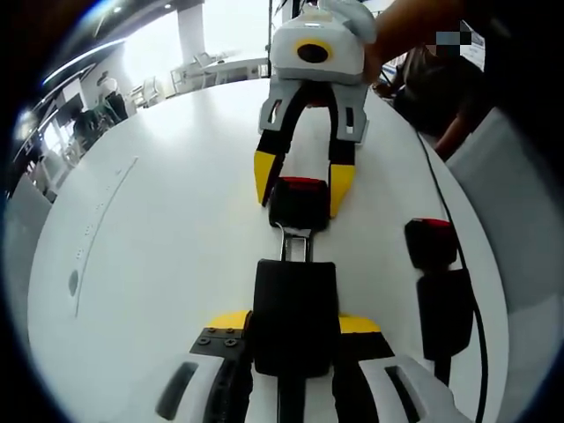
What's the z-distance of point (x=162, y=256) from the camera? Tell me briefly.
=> Approximately 0.145 m.
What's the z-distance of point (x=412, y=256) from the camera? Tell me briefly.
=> Approximately 0.141 m.
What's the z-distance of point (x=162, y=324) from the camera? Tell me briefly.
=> Approximately 0.111 m.
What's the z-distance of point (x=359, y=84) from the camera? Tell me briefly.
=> Approximately 0.126 m.
